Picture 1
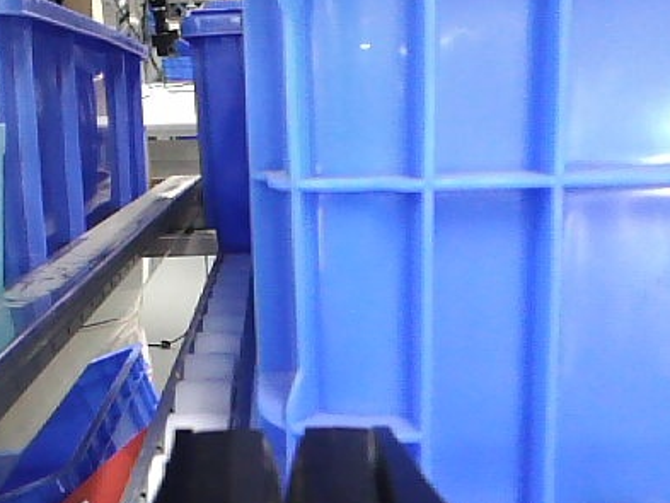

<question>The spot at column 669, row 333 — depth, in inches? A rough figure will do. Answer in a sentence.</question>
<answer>It's about 9 inches away.</answer>
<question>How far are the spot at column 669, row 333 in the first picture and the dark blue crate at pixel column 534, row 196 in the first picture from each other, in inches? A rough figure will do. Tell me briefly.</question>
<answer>2 inches or so.</answer>
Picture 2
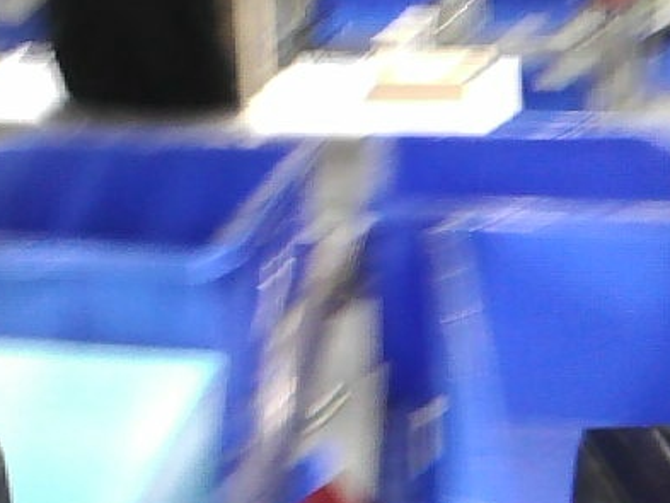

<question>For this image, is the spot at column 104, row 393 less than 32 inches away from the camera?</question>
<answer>Yes.</answer>
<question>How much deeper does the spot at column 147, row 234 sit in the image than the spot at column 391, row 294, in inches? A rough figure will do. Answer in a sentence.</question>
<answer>The spot at column 147, row 234 is 7 inches farther back.</answer>
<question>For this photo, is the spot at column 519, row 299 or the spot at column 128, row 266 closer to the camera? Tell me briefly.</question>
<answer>Should be the spot at column 128, row 266.</answer>
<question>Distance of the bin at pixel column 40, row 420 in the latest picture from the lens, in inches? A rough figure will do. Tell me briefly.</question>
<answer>Looks like 17 inches.</answer>
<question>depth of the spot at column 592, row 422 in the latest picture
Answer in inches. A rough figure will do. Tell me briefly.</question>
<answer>About 25 inches.</answer>
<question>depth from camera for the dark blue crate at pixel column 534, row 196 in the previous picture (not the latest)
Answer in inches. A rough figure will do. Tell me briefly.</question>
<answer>Somewhere near 8 inches.</answer>
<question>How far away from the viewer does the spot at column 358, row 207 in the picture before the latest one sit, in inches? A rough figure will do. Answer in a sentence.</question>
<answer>It's roughly 8 inches from the lens.</answer>
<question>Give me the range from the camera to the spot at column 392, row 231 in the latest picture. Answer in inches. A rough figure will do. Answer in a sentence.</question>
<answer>It's 27 inches away.</answer>
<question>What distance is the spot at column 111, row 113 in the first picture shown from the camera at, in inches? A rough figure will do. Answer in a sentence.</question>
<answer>It's roughly 27 inches from the lens.</answer>
